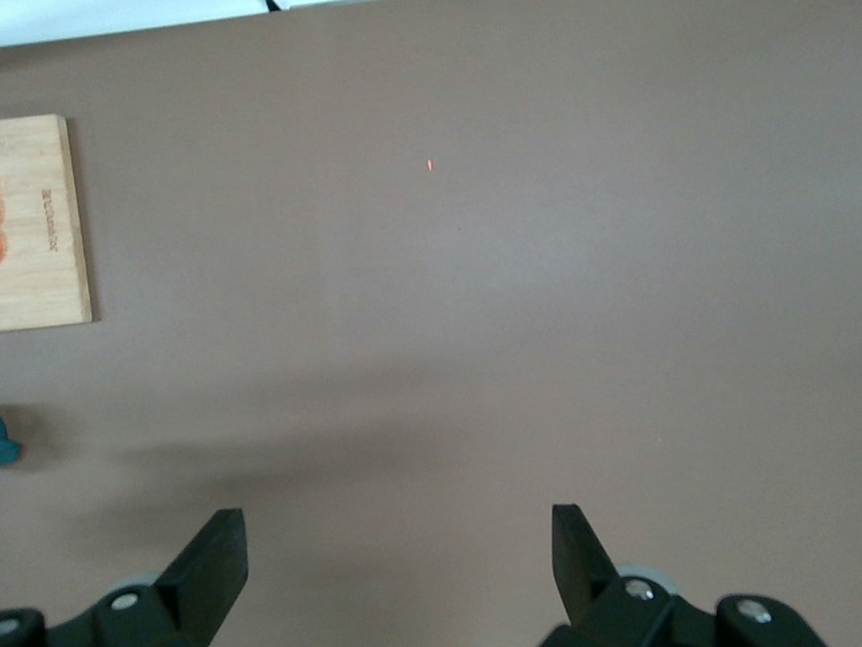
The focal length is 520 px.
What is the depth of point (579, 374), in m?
0.61
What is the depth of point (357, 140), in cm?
60.4
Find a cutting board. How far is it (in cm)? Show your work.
Position in the image: (43, 270)
Edges: (25, 117), (46, 325)
Size in pixels = √((46 - 25)² + (325 - 117)²) = 209 px
Actual size ≈ 24.0 cm
Depth = focal length × actual size / size in pixels = 520 × 24.0 / 209 = 59.7 cm
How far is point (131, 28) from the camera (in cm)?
60.6
